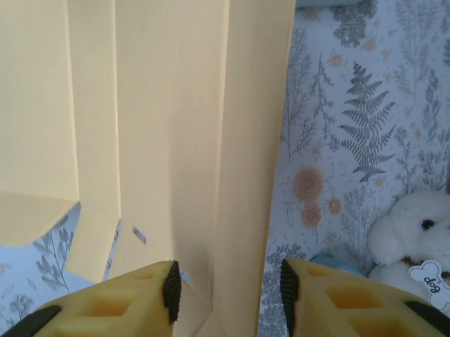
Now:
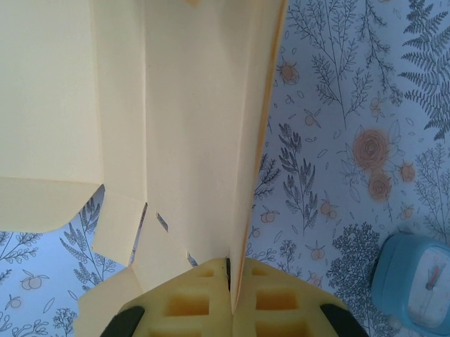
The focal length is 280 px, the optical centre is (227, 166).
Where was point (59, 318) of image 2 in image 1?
[16, 303]
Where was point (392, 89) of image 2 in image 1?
[331, 137]
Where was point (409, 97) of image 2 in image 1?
[344, 145]
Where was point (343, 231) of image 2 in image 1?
[276, 249]
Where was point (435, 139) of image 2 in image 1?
[360, 181]
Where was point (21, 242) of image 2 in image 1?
out of view
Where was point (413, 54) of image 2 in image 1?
[351, 111]
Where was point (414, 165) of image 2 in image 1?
[341, 200]
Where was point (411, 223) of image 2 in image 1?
[332, 247]
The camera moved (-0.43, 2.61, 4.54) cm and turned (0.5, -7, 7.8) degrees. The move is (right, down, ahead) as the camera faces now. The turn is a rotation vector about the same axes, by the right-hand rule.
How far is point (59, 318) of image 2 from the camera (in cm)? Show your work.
Match in image 1: (16, 303)
Lens distortion: small
Without the rotation = (16, 303) rotated by (-0.5, 7, -7.8) degrees = (83, 319)
Parallax in x = 83 - 59 = 24 px
Pixels from centre = 83 - 227 = -144 px
Depth = (focal length * move right - pixels from centre * move ahead) / parallax = (280 * (-0.43) - (-144) * 4.54) / 24 = (-120.4 - (-653.76)) / 24 = 533.36 / 24 = 22.2 cm
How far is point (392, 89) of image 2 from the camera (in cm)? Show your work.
Match in image 1: (331, 137)
Lens distortion: small
Without the rotation = (331, 137) rotated by (-0.5, 7, -7.8) degrees = (367, 121)
Parallax in y = 121 - 89 = 32 px
Pixels from centre = 121 - 166 = -45 px
Depth = (focal length * move down - pixels from centre * move ahead) / parallax = (280 * 2.61 - (-45) * 4.54) / 32 = (730.8 - (-204.3)) / 32 = 935.1 / 32 = 29.2 cm
